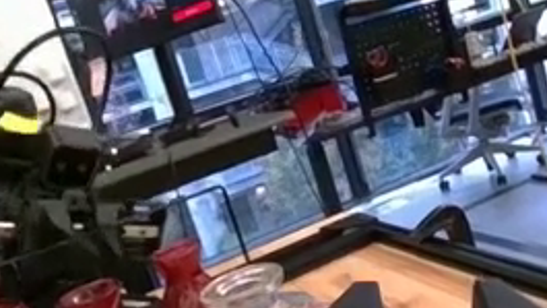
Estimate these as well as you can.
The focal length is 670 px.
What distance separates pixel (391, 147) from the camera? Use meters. 3.84 m.
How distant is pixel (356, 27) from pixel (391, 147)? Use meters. 1.47 m.
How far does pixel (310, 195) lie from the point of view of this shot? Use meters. 3.59 m.
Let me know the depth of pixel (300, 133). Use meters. 2.87 m.
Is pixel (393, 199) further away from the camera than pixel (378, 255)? Yep.
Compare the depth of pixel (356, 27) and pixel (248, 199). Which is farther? Pixel (248, 199).
